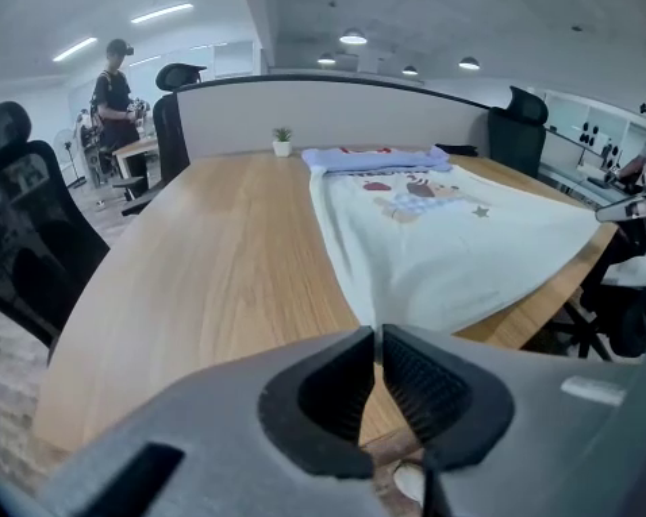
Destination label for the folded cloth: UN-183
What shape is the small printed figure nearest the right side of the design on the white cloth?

It is a star.

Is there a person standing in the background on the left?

Yes, there is.

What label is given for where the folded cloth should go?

The folded cloth should go to UN-183.

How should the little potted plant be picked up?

Grip it gently by its white pot and keep it upright, so the leaves aren't crushed.

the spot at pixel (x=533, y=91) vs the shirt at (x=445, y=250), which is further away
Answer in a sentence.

It would be the spot at pixel (x=533, y=91).

